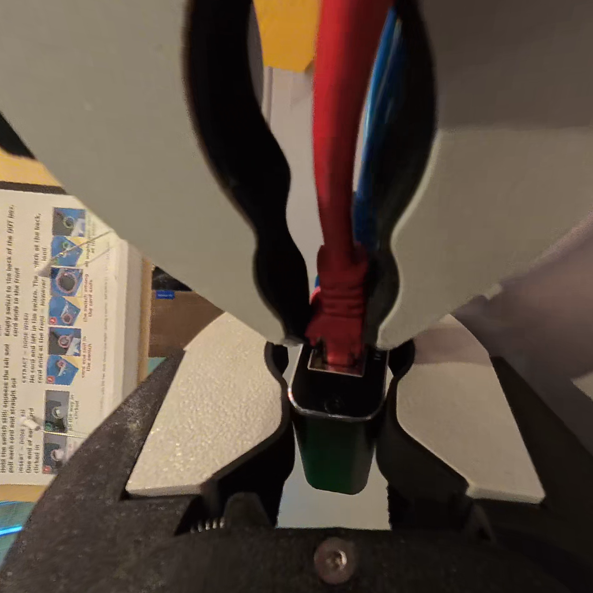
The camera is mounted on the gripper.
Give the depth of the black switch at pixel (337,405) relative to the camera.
7.7cm
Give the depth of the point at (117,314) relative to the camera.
35.7cm
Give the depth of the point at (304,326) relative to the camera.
7.5cm
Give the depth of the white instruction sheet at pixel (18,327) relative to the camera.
37.5cm
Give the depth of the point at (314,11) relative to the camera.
24.9cm
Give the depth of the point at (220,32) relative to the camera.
3.8cm
